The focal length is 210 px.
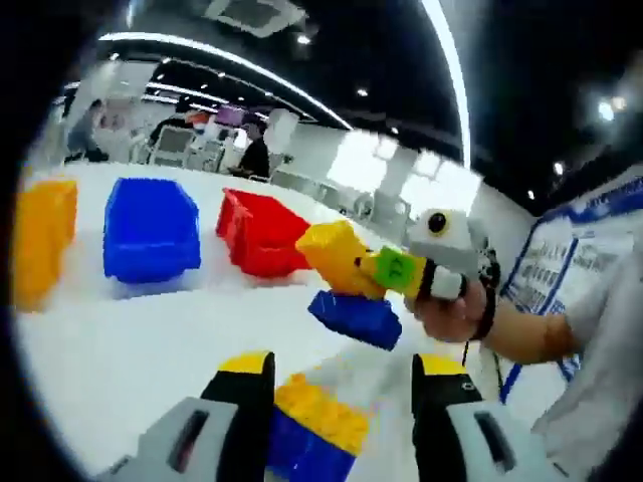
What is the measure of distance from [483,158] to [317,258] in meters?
4.639

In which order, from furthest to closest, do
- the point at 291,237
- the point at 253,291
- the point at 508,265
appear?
the point at 508,265, the point at 291,237, the point at 253,291

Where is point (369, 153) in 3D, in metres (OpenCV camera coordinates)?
(0.818, -2.667, 4.825)

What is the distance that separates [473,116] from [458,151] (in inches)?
67.79

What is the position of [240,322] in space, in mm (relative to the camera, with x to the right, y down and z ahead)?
(-96, 64, 189)

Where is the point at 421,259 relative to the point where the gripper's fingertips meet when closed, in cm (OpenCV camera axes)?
(5.8, -5.0, 0.8)

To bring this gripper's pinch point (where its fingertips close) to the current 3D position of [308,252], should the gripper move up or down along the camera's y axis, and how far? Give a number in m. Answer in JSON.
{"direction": "up", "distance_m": 0.054}

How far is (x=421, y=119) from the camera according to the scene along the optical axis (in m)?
3.149

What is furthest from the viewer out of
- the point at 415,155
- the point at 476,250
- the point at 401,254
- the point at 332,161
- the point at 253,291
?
the point at 332,161

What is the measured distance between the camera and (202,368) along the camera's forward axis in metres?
0.124

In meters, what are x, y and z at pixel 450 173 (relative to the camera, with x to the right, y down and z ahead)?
(2.587, -1.952, 4.035)

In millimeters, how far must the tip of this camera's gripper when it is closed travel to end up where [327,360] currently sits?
90

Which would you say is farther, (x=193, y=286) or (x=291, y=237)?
(x=291, y=237)

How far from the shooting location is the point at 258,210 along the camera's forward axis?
1.216 feet

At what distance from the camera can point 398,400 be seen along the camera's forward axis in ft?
0.584

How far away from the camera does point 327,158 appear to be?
17.309 feet

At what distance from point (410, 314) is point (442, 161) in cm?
496.3

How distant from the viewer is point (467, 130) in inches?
89.03

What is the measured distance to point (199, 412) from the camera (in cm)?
4.5

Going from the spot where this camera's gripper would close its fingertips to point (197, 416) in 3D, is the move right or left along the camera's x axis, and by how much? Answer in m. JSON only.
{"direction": "left", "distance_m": 0.044}

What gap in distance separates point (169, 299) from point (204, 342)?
0.064m

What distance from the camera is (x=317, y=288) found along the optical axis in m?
0.320

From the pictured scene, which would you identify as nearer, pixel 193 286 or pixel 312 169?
pixel 193 286

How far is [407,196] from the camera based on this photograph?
454.1 cm

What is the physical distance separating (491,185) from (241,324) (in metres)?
5.152

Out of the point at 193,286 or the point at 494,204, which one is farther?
the point at 494,204

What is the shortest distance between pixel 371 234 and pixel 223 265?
76.9cm
